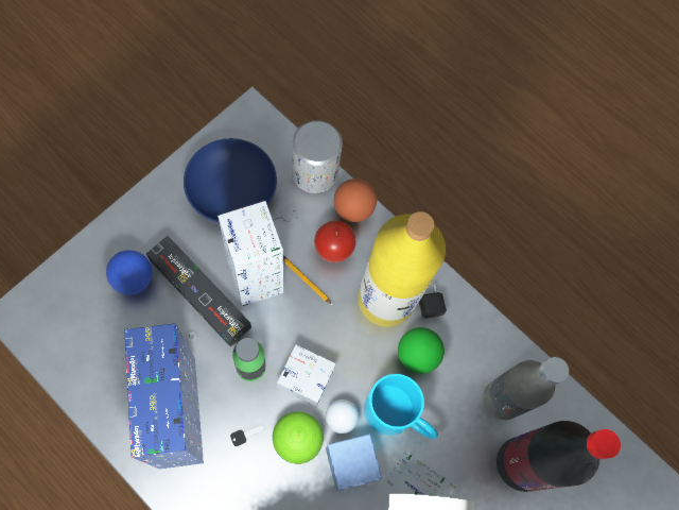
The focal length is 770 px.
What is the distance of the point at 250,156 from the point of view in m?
1.225

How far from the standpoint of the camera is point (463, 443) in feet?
3.662

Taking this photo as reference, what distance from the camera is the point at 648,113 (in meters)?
2.117

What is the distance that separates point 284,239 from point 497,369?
0.374 m

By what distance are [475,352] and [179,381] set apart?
46.9 cm

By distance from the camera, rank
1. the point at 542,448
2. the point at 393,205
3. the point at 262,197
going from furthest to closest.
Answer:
the point at 393,205 > the point at 262,197 > the point at 542,448

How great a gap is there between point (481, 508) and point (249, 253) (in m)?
0.486

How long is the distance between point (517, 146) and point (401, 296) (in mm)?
1167

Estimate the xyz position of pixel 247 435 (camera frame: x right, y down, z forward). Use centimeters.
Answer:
(-13.1, 25.7, 109.6)

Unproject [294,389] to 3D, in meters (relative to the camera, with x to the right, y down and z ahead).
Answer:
(-0.064, 0.189, 1.084)

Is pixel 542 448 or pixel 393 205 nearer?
pixel 542 448

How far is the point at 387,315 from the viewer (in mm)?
1102

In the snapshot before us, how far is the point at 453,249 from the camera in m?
1.951

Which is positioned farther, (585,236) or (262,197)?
(585,236)

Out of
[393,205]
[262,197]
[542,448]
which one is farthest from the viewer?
[393,205]

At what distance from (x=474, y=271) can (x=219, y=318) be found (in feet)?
3.171

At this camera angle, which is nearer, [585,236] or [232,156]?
[232,156]

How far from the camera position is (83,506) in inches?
66.53

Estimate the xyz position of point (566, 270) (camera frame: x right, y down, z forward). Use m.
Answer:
(0.564, 0.038, 1.953)

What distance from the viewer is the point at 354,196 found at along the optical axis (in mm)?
1159

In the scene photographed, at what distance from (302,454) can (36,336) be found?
0.434m

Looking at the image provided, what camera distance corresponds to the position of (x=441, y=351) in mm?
1103

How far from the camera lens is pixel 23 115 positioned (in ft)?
6.534
